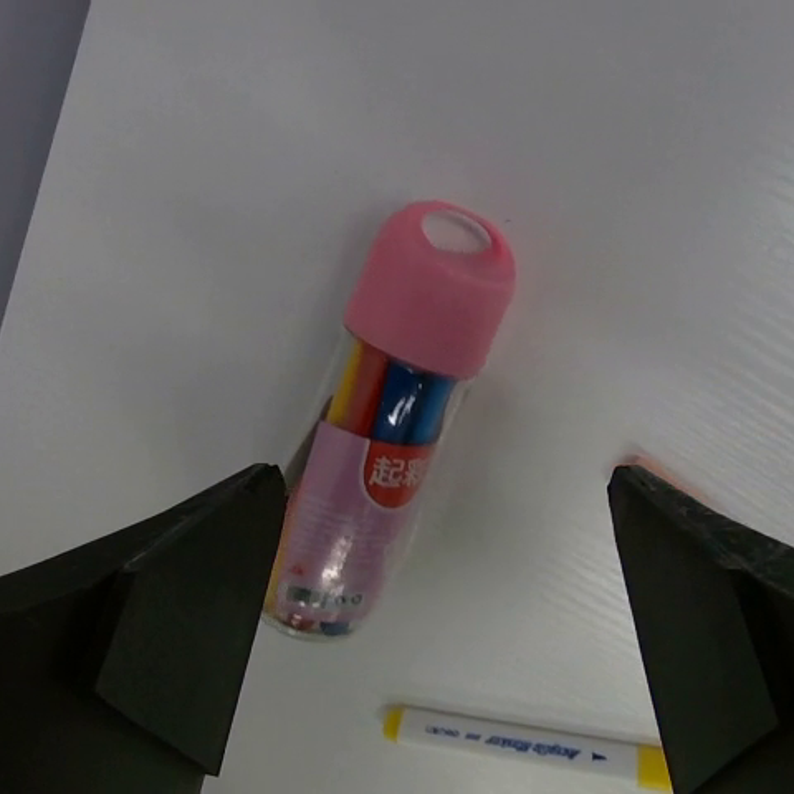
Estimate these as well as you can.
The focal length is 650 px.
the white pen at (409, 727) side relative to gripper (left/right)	left
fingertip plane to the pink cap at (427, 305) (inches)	1.9
